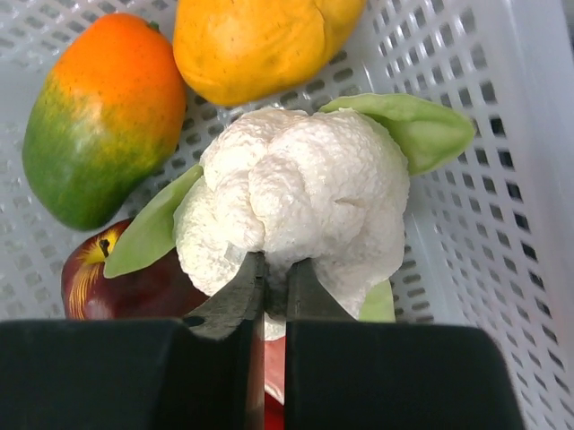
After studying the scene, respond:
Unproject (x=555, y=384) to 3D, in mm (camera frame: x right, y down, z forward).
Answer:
(92, 60, 122)

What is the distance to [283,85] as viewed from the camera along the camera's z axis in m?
0.15

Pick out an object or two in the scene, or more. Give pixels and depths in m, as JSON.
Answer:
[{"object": "orange", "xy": [252, 46], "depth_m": 0.136}, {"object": "dark purple ball", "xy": [135, 282], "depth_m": 0.169}]

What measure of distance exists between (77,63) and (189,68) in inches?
1.92

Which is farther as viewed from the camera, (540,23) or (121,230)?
(121,230)

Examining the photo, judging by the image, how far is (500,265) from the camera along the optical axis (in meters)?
0.13

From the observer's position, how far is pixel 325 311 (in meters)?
0.08

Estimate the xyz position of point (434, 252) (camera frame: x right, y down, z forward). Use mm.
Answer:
(77, 21, 192)

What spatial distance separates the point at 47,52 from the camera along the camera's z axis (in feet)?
0.61

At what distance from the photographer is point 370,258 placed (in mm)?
134

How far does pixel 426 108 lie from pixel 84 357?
0.13m

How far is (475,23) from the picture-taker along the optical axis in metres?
0.09

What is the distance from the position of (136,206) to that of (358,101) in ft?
0.54

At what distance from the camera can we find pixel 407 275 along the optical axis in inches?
8.23

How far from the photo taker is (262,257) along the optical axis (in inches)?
4.98

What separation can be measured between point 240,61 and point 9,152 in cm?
14.7

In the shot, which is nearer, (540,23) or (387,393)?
(387,393)

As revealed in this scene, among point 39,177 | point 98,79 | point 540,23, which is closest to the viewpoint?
point 540,23
